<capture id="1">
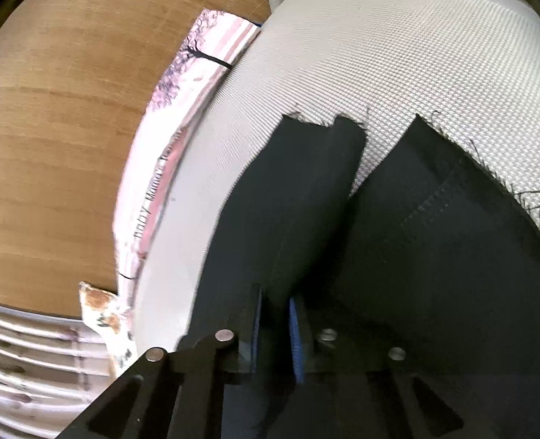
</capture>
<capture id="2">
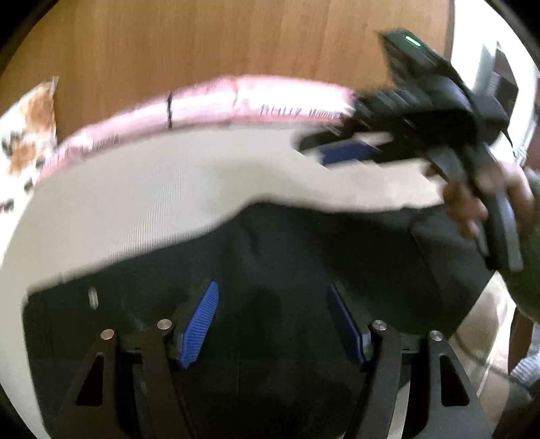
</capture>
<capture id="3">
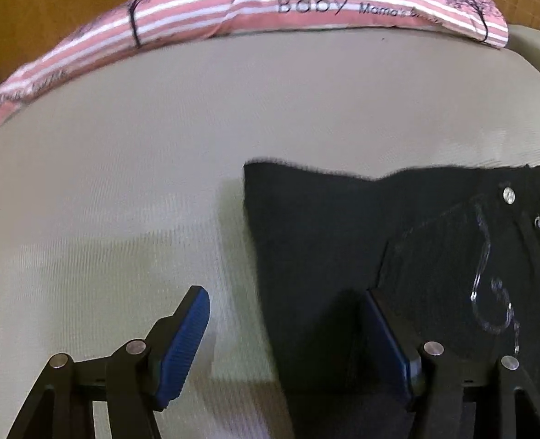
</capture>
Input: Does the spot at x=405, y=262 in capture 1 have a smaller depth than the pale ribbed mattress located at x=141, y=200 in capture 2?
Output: yes
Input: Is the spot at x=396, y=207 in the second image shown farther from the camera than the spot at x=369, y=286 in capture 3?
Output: yes
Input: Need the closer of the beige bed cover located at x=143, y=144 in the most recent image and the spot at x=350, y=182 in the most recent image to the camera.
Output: spot at x=350, y=182 in the most recent image
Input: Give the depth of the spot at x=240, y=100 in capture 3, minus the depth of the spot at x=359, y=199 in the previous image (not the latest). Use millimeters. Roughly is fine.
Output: -53
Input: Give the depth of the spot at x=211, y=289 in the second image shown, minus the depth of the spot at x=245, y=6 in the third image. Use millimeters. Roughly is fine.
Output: -173
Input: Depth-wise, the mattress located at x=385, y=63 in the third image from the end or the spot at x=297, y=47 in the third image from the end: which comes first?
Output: mattress located at x=385, y=63 in the third image from the end
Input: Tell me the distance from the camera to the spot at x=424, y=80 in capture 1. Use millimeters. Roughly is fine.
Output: 82
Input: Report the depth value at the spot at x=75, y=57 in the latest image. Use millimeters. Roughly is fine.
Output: 278
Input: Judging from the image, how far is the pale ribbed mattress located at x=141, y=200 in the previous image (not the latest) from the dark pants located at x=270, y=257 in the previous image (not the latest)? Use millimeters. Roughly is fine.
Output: 197
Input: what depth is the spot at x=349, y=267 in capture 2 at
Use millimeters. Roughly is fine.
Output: 203
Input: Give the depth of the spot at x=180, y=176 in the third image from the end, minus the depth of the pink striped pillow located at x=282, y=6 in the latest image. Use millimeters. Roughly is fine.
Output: 88
